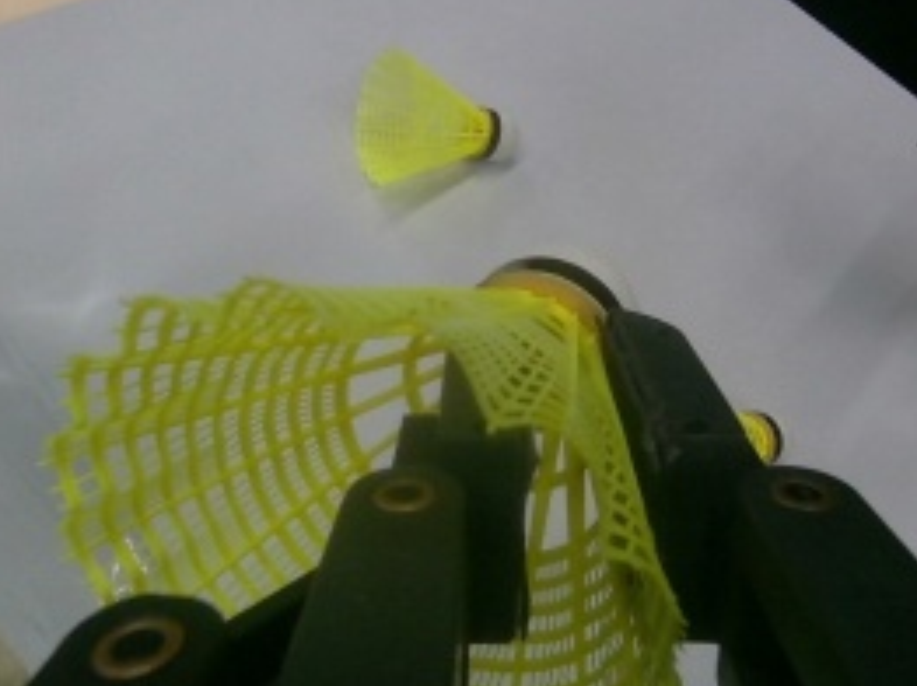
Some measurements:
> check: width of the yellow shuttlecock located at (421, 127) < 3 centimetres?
no
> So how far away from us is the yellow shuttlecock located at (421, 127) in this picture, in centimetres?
38.5 centimetres
